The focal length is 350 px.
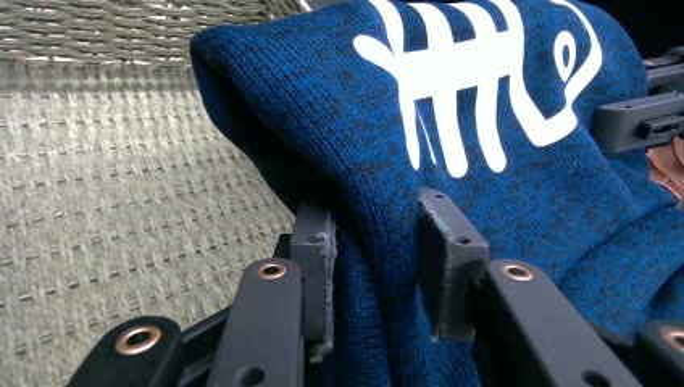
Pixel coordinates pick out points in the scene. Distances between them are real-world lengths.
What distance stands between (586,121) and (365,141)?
0.15 metres

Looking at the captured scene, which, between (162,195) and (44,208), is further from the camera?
(162,195)

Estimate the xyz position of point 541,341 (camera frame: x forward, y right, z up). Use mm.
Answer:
(51, 29, -22)

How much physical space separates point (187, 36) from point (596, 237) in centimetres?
34.6

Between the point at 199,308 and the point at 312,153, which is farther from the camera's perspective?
the point at 199,308

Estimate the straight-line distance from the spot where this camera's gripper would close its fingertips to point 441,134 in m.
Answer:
0.04

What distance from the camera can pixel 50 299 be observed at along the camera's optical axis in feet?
0.66

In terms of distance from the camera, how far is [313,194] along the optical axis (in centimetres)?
9.7

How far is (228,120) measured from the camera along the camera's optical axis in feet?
0.30

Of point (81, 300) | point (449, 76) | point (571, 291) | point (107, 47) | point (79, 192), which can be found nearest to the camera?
point (449, 76)

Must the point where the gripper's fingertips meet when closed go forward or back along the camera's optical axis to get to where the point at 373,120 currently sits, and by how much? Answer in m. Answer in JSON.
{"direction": "back", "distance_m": 0.029}

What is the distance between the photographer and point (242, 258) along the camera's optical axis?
0.867ft

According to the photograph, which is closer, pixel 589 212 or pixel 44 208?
pixel 589 212

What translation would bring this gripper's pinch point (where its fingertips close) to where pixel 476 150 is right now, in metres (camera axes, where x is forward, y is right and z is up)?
(0.012, 0.039, 0.023)

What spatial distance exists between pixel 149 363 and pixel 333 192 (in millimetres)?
57

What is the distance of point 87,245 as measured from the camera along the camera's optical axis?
0.22 m

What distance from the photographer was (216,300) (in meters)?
0.24

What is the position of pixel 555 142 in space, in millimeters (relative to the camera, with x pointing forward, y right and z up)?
(154, 94, 23)

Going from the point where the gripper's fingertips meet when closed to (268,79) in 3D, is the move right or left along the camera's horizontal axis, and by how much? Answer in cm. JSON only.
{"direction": "left", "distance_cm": 2.6}

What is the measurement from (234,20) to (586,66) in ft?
0.94

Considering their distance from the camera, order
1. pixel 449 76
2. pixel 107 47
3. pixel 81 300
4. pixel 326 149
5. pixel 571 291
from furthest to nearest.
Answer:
pixel 107 47
pixel 81 300
pixel 571 291
pixel 449 76
pixel 326 149

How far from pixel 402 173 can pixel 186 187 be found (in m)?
0.23

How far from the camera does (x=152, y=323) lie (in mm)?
59

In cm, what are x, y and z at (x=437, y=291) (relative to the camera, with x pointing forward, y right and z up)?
(7.5, 2.0, -2.1)

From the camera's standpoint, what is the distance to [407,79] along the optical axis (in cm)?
10.1

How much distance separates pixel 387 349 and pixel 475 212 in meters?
0.06

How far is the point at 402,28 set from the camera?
0.327 ft
